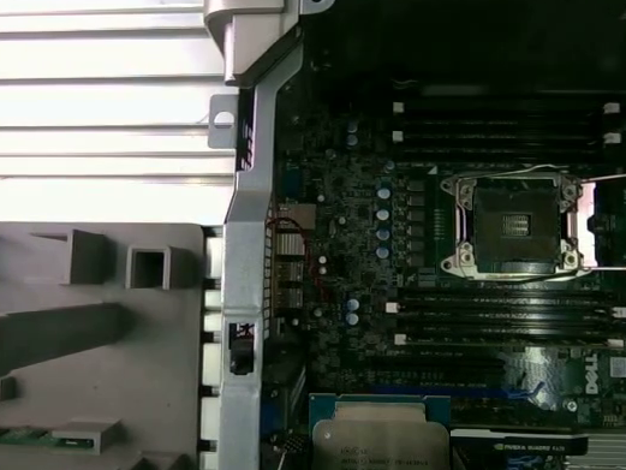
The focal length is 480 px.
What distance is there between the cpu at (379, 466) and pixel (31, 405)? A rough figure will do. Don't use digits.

thirty-two centimetres

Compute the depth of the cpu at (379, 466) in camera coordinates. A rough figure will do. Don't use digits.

fourteen centimetres

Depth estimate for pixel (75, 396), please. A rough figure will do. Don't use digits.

thirty-five centimetres

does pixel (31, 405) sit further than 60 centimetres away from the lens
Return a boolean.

false

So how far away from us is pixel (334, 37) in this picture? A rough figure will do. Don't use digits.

twenty-five centimetres

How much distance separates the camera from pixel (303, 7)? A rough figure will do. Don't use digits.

twenty centimetres

